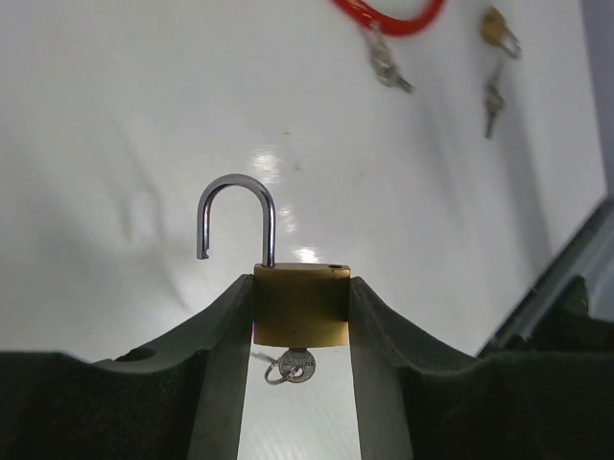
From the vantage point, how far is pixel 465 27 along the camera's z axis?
366 mm

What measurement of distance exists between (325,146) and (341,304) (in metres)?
0.161

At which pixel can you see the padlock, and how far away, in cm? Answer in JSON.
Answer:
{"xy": [300, 309], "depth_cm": 14.1}

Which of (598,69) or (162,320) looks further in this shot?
(598,69)

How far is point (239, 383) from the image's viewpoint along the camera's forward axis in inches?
4.10

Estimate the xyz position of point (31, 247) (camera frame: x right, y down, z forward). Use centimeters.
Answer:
(-13.4, 0.6, 17.7)

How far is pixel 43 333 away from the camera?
0.182 m

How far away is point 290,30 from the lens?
0.828 feet

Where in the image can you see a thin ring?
(273, 372)

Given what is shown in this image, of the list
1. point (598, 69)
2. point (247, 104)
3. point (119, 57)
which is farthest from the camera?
point (598, 69)

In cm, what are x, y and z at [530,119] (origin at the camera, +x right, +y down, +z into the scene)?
(26.7, -14.1, 44.6)

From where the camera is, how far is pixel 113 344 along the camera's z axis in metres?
0.200

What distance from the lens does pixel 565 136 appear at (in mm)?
506

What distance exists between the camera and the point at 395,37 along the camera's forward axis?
0.311 m

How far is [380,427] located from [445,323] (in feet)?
1.059

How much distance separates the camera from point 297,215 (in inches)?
10.36

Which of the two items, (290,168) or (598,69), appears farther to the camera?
(598,69)

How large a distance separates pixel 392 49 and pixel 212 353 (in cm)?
30.8

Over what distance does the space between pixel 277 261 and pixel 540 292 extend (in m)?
0.420
